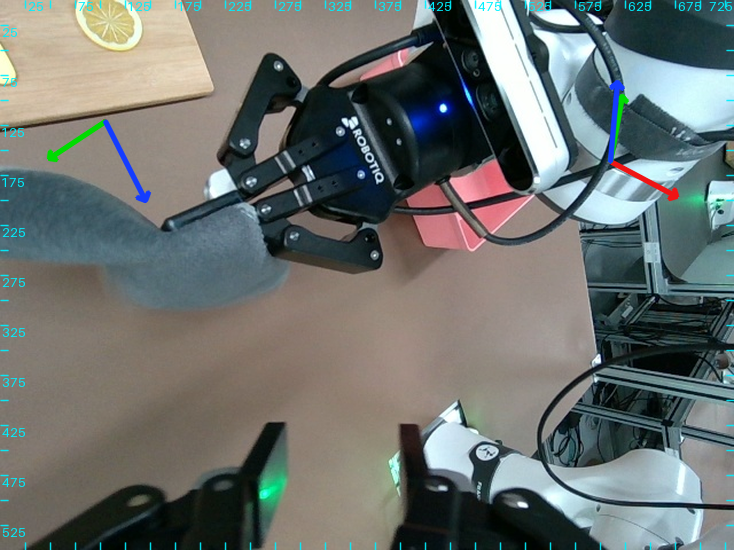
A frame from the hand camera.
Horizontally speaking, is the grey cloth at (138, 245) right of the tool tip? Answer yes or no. No.
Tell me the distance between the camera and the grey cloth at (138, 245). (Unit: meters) 0.195 meters.
